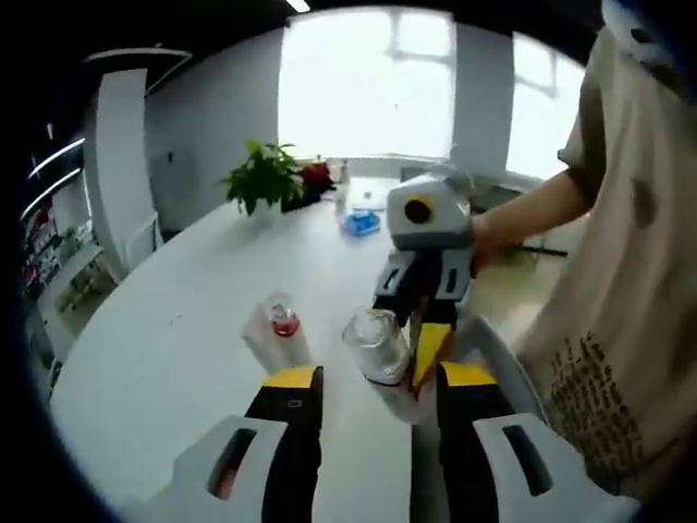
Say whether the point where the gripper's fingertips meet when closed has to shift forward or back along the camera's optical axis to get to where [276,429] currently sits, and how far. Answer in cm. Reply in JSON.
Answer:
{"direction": "back", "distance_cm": 7.1}

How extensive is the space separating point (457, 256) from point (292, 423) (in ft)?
0.592

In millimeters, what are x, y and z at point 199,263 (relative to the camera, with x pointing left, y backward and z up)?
(622, -667, 19)

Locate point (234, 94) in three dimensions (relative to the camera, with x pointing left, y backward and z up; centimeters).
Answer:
(141.2, -154.4, 179.5)

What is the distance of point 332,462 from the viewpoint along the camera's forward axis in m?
0.240

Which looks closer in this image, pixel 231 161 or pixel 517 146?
pixel 517 146

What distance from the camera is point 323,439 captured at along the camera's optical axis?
10.70 inches

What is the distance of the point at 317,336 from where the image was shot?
448mm

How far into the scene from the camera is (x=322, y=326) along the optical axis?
47.0 cm

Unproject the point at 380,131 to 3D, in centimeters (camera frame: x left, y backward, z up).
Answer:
(-8.6, -186.5, 126.5)

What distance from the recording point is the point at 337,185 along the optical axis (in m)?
1.472

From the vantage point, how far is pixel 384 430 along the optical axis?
288 mm

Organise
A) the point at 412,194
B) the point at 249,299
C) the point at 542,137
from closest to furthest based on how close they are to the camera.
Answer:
the point at 412,194 < the point at 249,299 < the point at 542,137

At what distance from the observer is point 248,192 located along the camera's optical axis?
0.799 m

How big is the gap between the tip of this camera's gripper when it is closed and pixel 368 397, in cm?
26.9

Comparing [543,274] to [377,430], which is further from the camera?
[543,274]

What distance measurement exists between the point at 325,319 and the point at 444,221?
374 mm

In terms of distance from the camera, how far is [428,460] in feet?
0.802

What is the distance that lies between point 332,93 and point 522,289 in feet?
8.145

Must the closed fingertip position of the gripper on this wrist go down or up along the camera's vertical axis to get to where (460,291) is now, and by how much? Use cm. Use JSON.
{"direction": "up", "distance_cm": 3.3}

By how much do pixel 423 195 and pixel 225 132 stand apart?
2632 mm

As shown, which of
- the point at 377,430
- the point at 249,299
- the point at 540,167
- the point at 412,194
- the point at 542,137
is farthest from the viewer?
the point at 540,167

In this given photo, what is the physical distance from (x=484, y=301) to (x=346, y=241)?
4.344 feet

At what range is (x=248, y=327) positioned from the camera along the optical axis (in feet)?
0.746

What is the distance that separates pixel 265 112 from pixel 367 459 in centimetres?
255.6

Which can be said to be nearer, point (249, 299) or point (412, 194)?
point (412, 194)

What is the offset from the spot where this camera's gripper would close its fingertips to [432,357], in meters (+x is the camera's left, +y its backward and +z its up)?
(-0.042, -0.014, -0.007)
